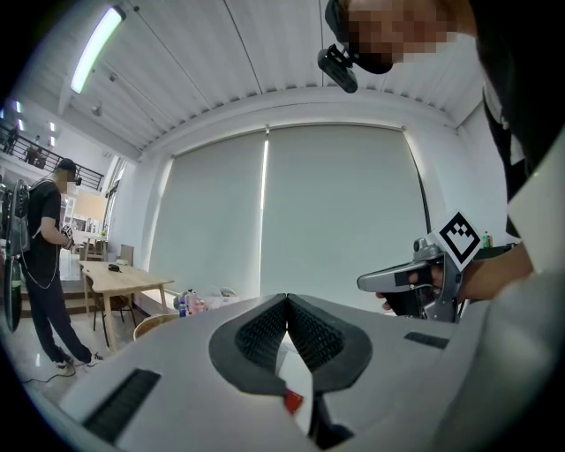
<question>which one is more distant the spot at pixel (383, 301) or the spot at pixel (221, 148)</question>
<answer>the spot at pixel (221, 148)</answer>
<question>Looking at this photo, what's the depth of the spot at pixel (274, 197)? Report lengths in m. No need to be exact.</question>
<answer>1.3 meters</answer>
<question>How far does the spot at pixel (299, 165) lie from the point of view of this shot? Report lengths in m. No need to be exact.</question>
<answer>1.3 meters</answer>
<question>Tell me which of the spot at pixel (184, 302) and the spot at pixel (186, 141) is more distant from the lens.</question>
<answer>the spot at pixel (186, 141)</answer>
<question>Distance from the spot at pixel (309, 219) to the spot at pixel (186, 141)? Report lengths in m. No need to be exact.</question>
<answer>2.2 meters</answer>
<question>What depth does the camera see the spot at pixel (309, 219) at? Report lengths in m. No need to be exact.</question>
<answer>1.2 meters</answer>
